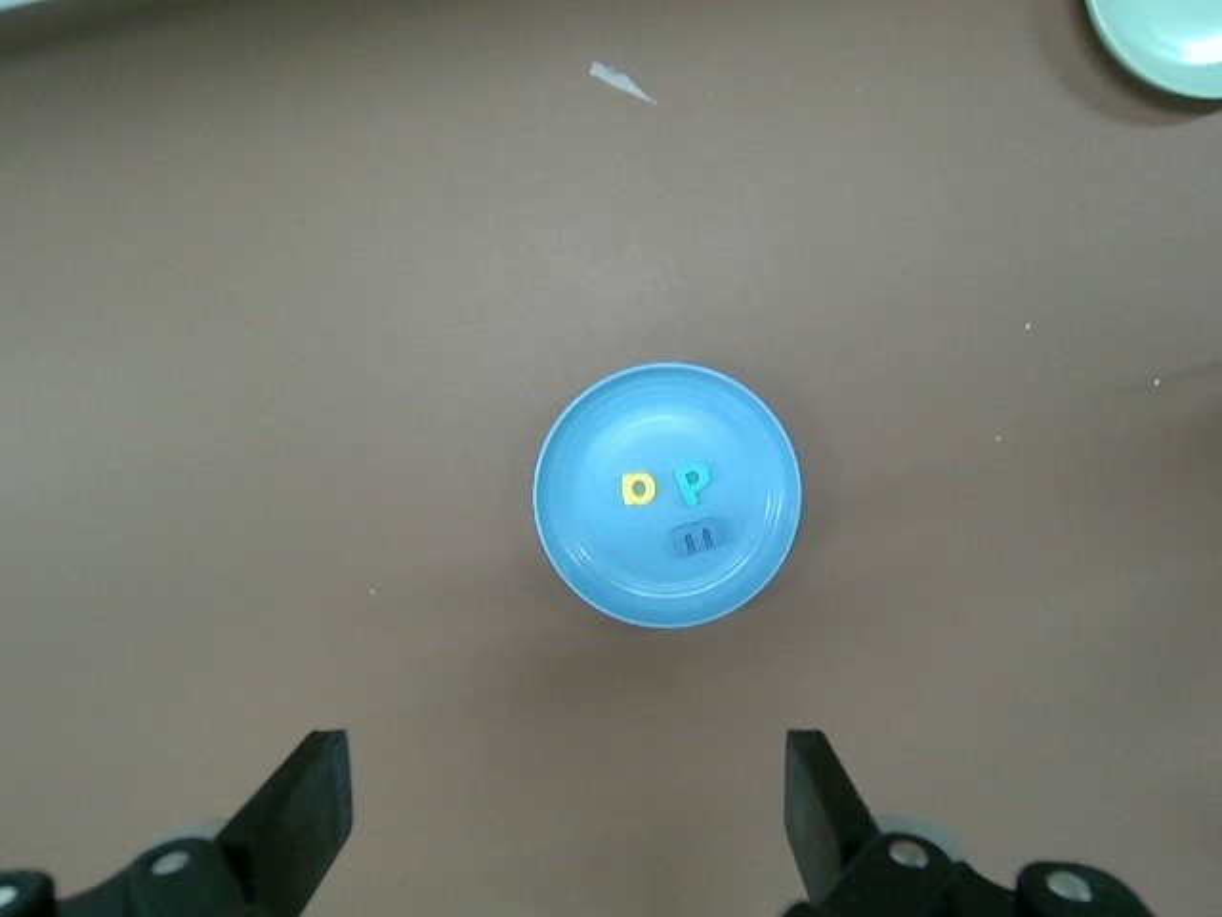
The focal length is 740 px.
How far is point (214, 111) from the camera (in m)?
0.543
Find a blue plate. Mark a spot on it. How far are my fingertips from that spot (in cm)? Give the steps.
Where the fingertips would meet: at (570, 746), depth ≈ 16.4 cm
Blue plate: at (669, 478), depth ≈ 56.2 cm
Ahead = object depth - fingertip depth = 56.2 - 16.4 = 39.8 cm
Right of the fingertips ≈ 5.0 cm
Down from the fingertips ≈ -5.3 cm
Total distance = √(ahead² + right² + down²) = √(39.8² + 5.0² + (-5.3)²) = 40.5 cm
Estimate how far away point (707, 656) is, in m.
0.582
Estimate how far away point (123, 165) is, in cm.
54.8
